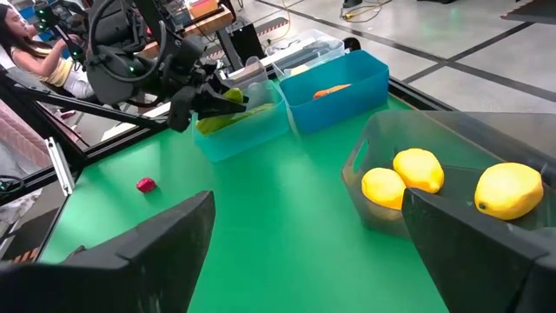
L/R of the grey translucent tub located at (381, 149) w.r.t. gripper:
right
TCP to the grey translucent tub located at (381, 149) along tool axis:
28.4 centimeters
